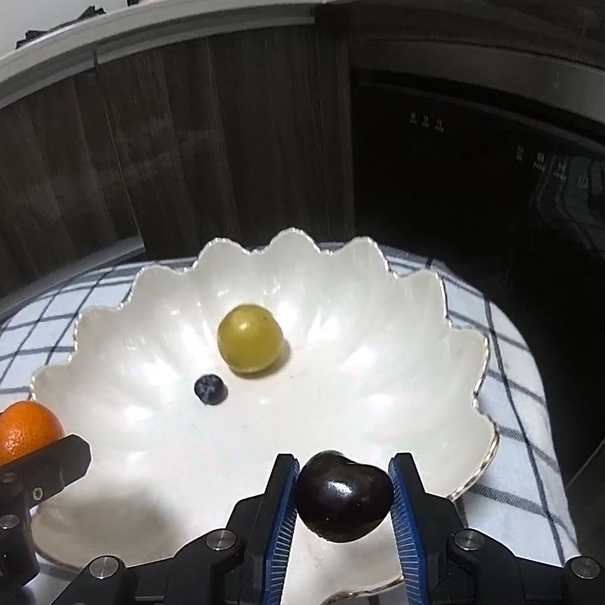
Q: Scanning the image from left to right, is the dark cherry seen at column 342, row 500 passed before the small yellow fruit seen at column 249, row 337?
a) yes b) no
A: b)
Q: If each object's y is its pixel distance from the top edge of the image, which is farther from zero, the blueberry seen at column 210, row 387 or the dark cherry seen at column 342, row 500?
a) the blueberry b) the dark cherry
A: b)
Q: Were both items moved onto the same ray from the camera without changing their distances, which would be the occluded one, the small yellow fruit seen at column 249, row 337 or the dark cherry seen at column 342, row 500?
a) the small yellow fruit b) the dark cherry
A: a)
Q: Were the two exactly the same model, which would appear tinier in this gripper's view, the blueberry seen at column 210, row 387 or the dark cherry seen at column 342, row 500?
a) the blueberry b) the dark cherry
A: a)
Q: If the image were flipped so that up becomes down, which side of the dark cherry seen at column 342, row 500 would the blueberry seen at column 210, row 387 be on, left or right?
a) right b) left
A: b)
